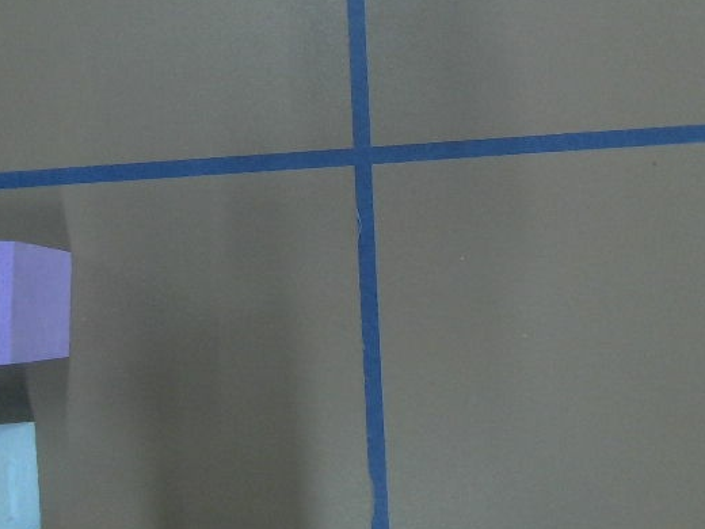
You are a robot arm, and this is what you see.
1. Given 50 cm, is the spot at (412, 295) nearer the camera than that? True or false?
True
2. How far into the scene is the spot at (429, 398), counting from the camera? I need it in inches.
About 13.9 in
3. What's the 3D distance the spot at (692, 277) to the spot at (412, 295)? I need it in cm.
About 15.6 cm
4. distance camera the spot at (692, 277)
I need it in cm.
About 35.3 cm
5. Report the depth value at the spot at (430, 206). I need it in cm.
About 35.9 cm
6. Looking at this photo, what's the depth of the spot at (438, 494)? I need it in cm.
About 34.9 cm
